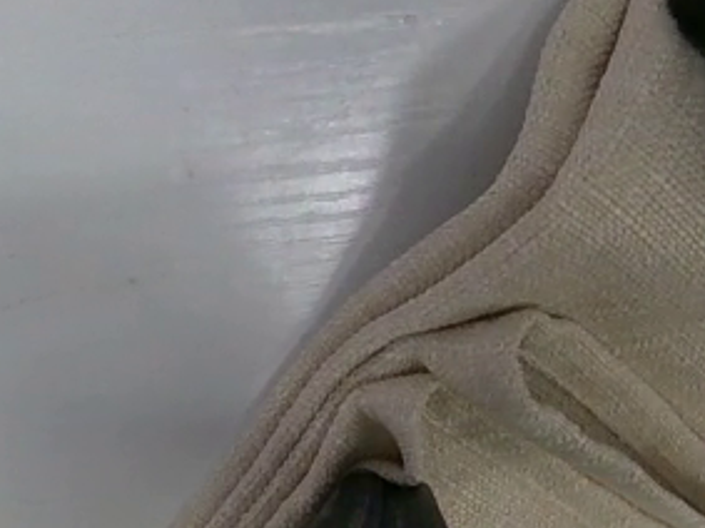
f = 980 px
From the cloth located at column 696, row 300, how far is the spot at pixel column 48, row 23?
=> 4.0 in
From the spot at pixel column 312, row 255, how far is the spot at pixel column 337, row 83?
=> 0.9 in
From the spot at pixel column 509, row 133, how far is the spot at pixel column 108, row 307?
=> 2.3 in
